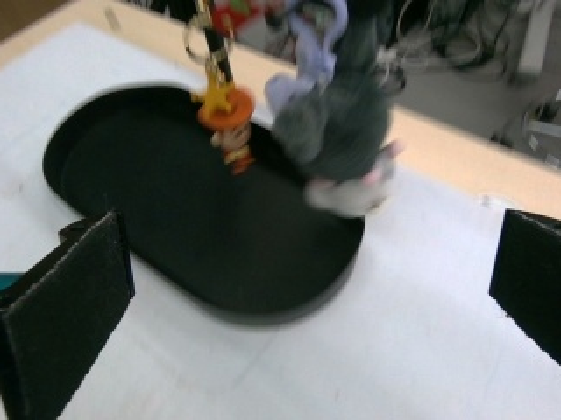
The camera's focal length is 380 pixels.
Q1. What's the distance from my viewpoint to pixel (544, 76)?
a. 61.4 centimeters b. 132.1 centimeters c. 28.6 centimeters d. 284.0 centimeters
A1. b

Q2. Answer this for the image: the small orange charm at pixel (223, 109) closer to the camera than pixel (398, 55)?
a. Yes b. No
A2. a

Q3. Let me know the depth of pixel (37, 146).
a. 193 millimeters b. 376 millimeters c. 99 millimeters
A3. b

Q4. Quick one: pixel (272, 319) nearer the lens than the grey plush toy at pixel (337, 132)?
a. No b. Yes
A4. a

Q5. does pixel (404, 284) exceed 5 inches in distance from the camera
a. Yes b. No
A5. a

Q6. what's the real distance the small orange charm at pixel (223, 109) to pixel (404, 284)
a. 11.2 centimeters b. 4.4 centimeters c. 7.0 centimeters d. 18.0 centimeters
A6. d

